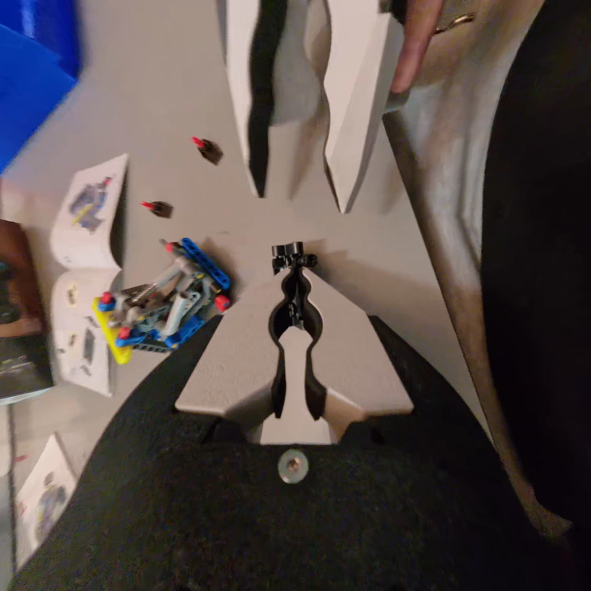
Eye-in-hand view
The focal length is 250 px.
> nearer the camera? the spot at pixel (94, 308) or the spot at pixel (6, 362)
Tell me briefly.
It looks like the spot at pixel (94, 308) is nearer.
> nearer the camera? the spot at pixel (95, 48) or the spot at pixel (112, 434)
Tell me briefly.
It looks like the spot at pixel (112, 434) is nearer.
> nearer the camera? the spot at pixel (194, 289) or the spot at pixel (36, 60)
Tell me briefly.
It looks like the spot at pixel (194, 289) is nearer.
> What's the camera depth reading for the spot at pixel (584, 491) (centimetres)? Tell me briefly.
It's 11.6 centimetres away.
> Report the point-to-point distance between the spot at pixel (194, 289) and the spot at pixel (6, 362). (in centimetres) Tell me briefly.
27.7 centimetres
